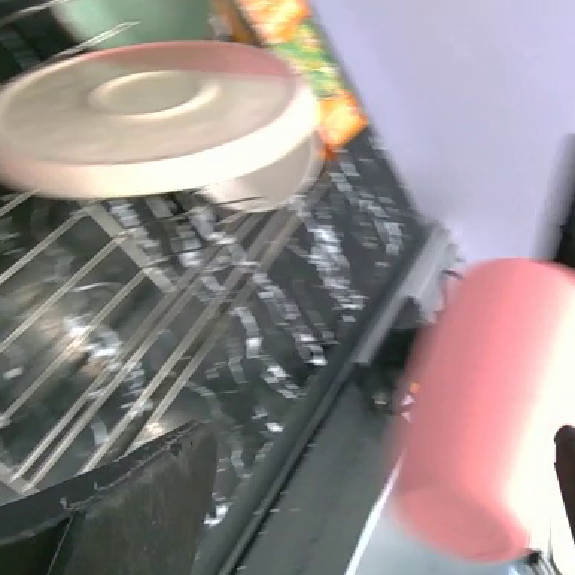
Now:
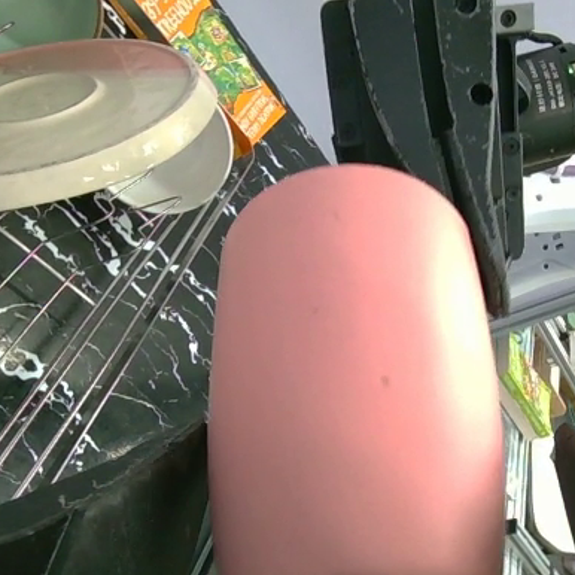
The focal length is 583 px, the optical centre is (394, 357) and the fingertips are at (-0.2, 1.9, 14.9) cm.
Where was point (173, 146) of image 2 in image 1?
[275, 152]
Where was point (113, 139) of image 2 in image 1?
[219, 139]
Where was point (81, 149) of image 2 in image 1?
[189, 146]
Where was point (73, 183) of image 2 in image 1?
[181, 178]
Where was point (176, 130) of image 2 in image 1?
[278, 136]
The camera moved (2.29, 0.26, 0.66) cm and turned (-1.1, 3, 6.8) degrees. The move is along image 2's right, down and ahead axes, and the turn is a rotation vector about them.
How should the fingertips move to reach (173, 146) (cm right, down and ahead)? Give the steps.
Same point in image 1: (275, 152)
Lens distortion: small
With the camera's turn undone = (275, 152) rotated by (1.1, -3, -6.8) degrees = (217, 154)
Parallax in x = 217 − 173 = 44 px
Pixels from centre = 217 − 394 = -177 px
Depth = (focal length × move right − pixels from centre × move ahead) / parallax = (583 × 2.29 − (-177) × 0.66) / 44 = (1335.07 − (-116.82)) / 44 = 1451.89 / 44 = 33.0 cm
Right of the camera = (x − centre x) × depth / focal length = (173 − 394) × 33.0 / 583 = -12.5 cm
Down from the camera = (y − centre y) × depth / focal length = (146 − 357) × 33.0 / 583 = -11.9 cm
From the fingertips = (right, down, depth) − fingertips = (-12.5, -11.9, 33.0) − (-0.2, 1.9, 14.9) = (-12.3, -13.8, 18.1) cm
Is that point where the fingertips would close? no
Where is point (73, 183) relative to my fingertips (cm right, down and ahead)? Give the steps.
Same point in image 1: (181, 178)
Lens distortion: small
With the camera's turn undone = (181, 178) rotated by (1.1, -3, -6.8) degrees = (123, 191)
Parallax in x = 123 − 73 = 50 px
Pixels from centre = 123 − 394 = -271 px
Depth = (focal length × move right − pixels from centre × move ahead) / parallax = (583 × 2.29 − (-271) × 0.66) / 50 = (1335.07 − (-178.86)) / 50 = 1513.93 / 50 = 30.3 cm
Right of the camera ≈ -16.8 cm
Down from the camera ≈ -9.1 cm
From the fingertips = (right, down, depth) − fingertips = (-16.8, -9.1, 30.3) − (-0.2, 1.9, 14.9) = (-16.6, -11.0, 15.4) cm
Is that point where the fingertips would close? no
